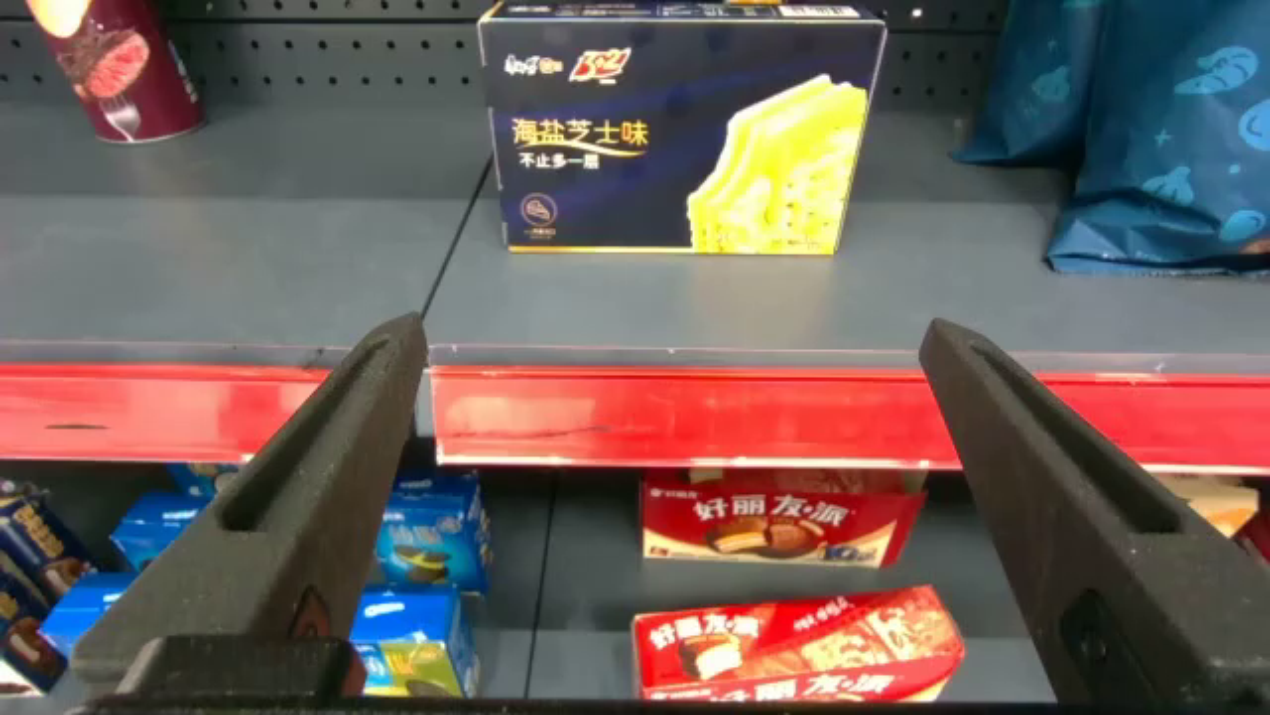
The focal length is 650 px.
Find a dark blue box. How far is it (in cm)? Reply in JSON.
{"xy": [677, 130], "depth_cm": 29.8}
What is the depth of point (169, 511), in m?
0.556
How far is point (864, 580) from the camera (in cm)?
66.6
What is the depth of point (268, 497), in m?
0.082
